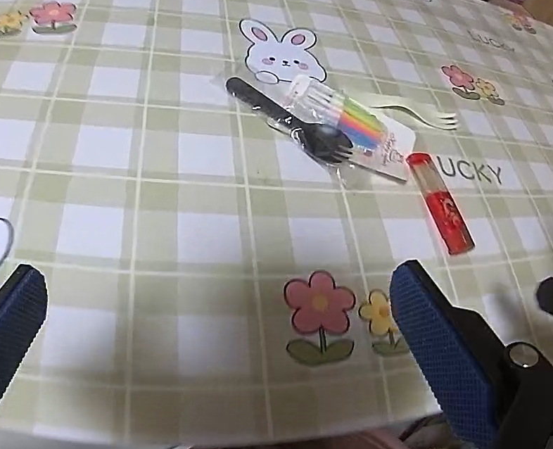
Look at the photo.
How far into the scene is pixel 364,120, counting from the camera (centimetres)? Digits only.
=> 31
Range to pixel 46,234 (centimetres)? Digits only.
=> 21
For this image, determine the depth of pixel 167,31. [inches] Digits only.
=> 13
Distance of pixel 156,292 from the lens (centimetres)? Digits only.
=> 21
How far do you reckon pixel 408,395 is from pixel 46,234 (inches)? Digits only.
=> 8
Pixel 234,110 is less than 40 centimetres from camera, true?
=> Yep.
